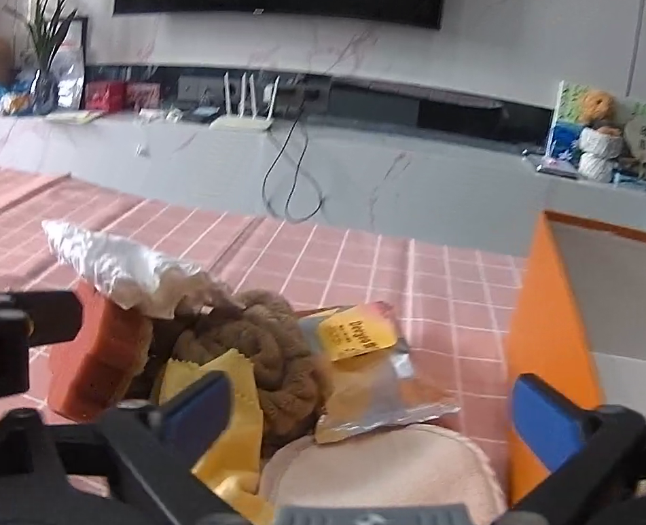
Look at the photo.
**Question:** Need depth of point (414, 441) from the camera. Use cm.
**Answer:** 28 cm or so.

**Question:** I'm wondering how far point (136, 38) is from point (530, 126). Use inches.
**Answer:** About 59 in.

